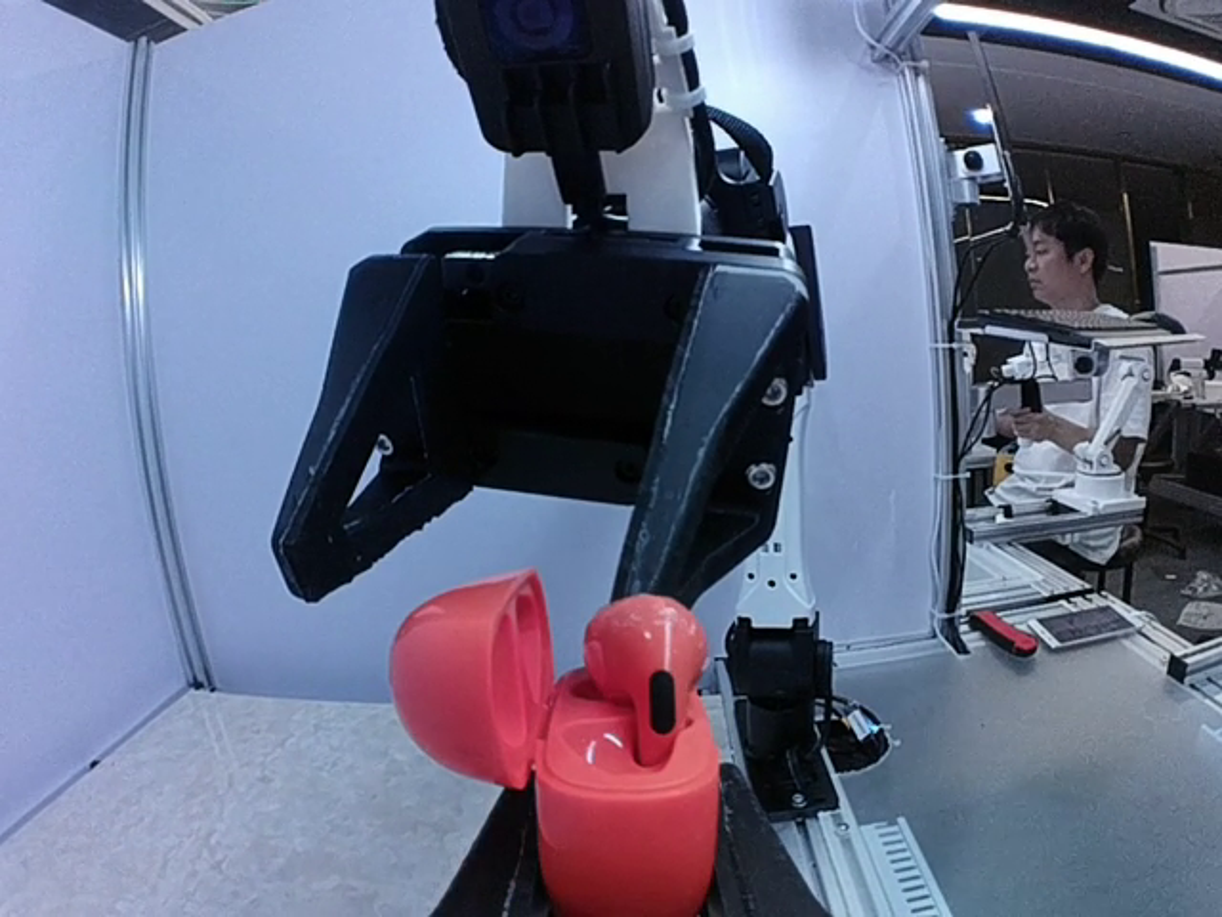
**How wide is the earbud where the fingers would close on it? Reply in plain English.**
In reality, the earbud is 1.4 cm wide.

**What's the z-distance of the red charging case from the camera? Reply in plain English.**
The estimated depth of the red charging case from the camera is 6.0 cm.

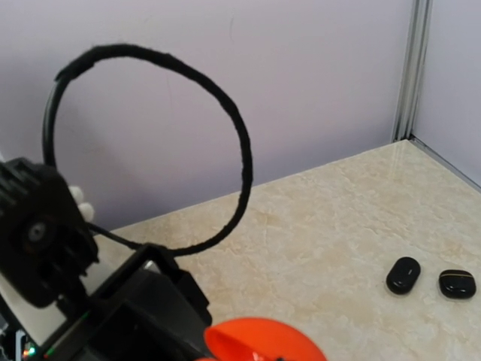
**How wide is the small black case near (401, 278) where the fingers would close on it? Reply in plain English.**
In reality, the small black case near (401, 278) is 3.8 cm wide.

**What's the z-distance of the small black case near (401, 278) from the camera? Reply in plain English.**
The estimated depth of the small black case near (401, 278) from the camera is 50.5 cm.

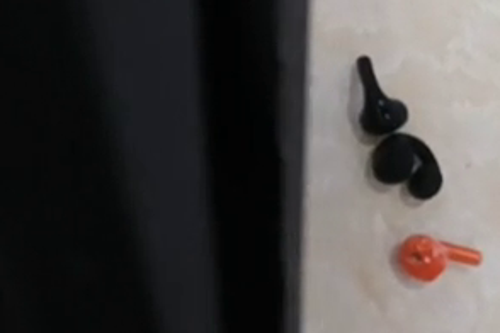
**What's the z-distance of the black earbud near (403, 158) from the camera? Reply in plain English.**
The estimated depth of the black earbud near (403, 158) from the camera is 30.5 cm.

